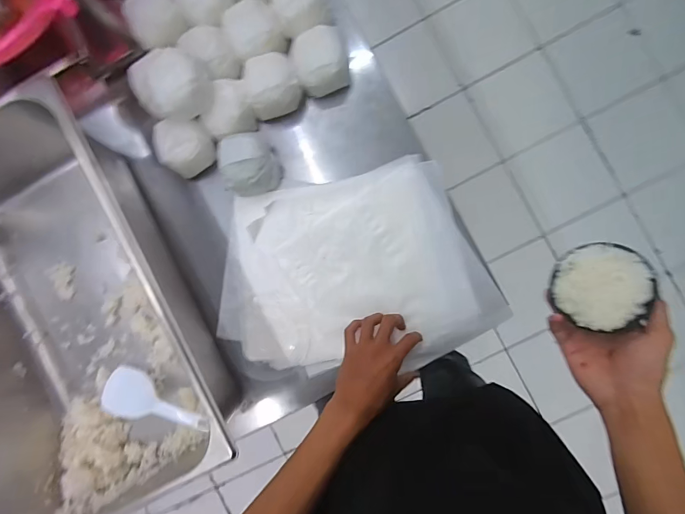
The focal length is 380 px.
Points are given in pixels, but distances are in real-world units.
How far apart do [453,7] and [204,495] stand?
6.743 feet

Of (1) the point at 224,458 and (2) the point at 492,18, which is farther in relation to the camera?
(2) the point at 492,18

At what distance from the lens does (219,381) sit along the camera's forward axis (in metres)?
0.559

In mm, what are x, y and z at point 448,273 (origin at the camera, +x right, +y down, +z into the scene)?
(153, 24, 550)

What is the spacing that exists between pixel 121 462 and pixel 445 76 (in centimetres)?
156.7

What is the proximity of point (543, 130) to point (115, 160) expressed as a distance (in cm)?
138.6

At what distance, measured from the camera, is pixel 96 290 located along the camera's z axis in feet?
1.962

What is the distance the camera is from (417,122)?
1.430 meters

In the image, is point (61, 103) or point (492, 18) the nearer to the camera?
point (61, 103)

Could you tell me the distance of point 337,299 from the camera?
56.5 cm

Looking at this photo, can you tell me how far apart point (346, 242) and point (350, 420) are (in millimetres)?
245

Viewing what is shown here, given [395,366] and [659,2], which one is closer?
[395,366]

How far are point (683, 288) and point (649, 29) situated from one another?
0.901 meters

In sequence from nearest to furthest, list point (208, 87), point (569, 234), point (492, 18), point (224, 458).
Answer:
point (224, 458) → point (208, 87) → point (569, 234) → point (492, 18)

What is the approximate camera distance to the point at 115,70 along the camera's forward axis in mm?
611

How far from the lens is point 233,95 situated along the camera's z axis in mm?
552

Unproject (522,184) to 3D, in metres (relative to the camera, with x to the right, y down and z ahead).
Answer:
(0.652, -0.262, 1.405)

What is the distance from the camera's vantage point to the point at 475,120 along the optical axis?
135.5 cm

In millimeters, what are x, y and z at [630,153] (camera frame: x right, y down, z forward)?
(1078, -385, 1461)

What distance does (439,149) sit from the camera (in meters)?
1.418

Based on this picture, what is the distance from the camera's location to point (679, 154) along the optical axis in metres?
1.391

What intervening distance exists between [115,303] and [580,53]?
1706mm

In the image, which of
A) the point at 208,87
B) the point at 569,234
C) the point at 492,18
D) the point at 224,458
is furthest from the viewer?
the point at 492,18
